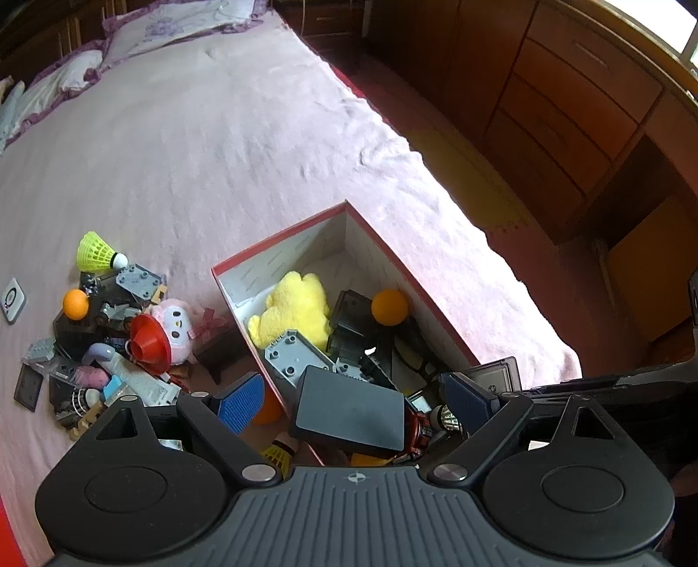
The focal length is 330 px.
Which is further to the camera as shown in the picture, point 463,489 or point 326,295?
point 326,295

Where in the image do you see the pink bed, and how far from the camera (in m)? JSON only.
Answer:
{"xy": [196, 144], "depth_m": 0.526}

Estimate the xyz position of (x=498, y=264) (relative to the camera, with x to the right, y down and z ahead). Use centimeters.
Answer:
(21.2, -5.1, 45.1)

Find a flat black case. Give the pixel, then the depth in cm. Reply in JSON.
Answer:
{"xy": [349, 410], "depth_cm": 24.8}

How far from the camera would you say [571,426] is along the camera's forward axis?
69mm

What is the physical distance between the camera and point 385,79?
4.950 ft

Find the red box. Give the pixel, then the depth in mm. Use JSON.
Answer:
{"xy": [279, 242], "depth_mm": 339}

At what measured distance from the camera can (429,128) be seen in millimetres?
1323

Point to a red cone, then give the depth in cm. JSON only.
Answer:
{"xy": [151, 343], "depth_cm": 29.1}

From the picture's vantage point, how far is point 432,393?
0.316m

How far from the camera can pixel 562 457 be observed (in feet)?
0.189

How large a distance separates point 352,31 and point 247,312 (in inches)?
64.10

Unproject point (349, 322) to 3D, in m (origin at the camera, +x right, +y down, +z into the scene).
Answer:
(-0.008, 0.025, 0.352)

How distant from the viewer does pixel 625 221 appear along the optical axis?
0.953m

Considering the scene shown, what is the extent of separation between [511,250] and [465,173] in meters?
0.384

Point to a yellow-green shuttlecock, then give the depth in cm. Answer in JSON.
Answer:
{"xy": [98, 254], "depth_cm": 36.2}

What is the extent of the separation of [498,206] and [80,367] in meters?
1.310

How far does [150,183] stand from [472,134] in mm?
1291

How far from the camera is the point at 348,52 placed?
136.1 cm

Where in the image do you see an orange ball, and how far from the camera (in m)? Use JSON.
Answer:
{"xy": [389, 306], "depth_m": 0.346}

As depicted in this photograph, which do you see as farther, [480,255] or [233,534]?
[480,255]

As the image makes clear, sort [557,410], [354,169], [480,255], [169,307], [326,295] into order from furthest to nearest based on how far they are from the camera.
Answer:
[354,169] → [480,255] → [326,295] → [169,307] → [557,410]

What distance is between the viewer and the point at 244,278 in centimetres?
34.9
